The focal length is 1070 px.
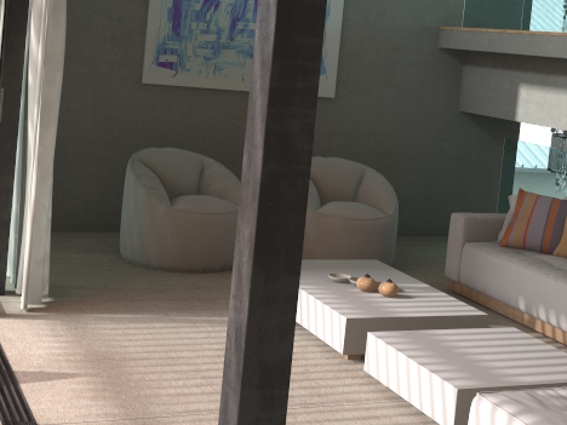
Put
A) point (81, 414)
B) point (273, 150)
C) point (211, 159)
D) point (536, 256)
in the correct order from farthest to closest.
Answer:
1. point (211, 159)
2. point (536, 256)
3. point (81, 414)
4. point (273, 150)

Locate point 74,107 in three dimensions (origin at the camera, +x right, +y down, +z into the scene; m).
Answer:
(-1.66, -0.85, 8.65)

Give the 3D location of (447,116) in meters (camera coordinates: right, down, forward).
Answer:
(1.54, -0.89, 9.92)

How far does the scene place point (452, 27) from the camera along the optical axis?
9.50 m

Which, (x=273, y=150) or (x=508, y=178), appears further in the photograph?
(x=508, y=178)

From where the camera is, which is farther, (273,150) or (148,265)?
(148,265)

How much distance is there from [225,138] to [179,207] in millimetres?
1633

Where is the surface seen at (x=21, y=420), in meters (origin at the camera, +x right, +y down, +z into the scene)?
(-1.09, 0.86, 4.73)

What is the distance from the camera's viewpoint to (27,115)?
6.61 meters

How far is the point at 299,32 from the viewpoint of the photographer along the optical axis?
94.4 inches

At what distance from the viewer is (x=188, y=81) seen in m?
8.92

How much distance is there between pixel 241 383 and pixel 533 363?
9.94ft

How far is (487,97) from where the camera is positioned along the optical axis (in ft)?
31.1

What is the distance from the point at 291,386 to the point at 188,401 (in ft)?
1.86

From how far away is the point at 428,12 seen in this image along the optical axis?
9653mm

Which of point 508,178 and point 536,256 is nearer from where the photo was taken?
point 536,256

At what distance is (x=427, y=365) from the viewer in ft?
16.6

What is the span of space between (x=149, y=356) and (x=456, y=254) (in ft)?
9.09

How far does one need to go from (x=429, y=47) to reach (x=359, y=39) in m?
0.73

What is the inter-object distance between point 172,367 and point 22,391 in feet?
2.63

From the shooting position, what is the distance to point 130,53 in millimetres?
8733

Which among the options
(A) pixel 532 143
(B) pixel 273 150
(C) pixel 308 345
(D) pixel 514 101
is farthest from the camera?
(A) pixel 532 143

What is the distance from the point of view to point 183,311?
6638 mm
